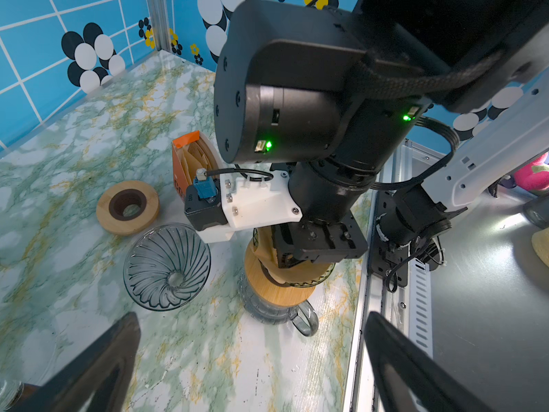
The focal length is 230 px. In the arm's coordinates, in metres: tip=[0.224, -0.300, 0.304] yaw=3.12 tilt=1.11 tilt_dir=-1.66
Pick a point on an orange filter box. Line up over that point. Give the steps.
Orange filter box: pixel (188, 160)
Spot straight below the gripper: (221, 359)
Offset right in the picture: about -0.073 m
Offset up in the picture: about 0.247 m
Picture right, in the arm's axes = (cos(yaw), sin(yaw)) = (cos(3.12), sin(3.12)) = (-1.000, 0.022)
Picture up, in the arm's axes = (-sin(yaw), cos(yaw)) = (-0.022, -1.000)
Move = offset right * picture right + offset up * picture up = -0.073 * (-1.000, 0.022) + 0.247 * (-0.022, -1.000) = (0.068, -0.249) m
Target = tip + move = (0.224, -0.300) + (0.068, -0.249) = (0.292, -0.549) m
Distance to move = sqrt(0.068^2 + (-0.249)^2) = 0.258 m
Lined up already (within 0.02 m)? 0.258 >= 0.02, so no
